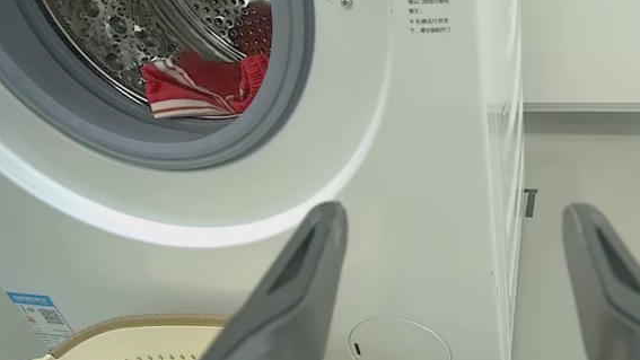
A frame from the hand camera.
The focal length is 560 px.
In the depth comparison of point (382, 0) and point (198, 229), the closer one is point (382, 0).
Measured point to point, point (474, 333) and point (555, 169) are twenty-one inches apart.
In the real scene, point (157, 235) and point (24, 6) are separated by nine inches, point to point.
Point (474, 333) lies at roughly twenty inches from the camera.
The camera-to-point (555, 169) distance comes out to thirty-seven inches.
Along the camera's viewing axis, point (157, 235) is twenty-two inches out.
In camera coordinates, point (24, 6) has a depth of twenty-two inches.
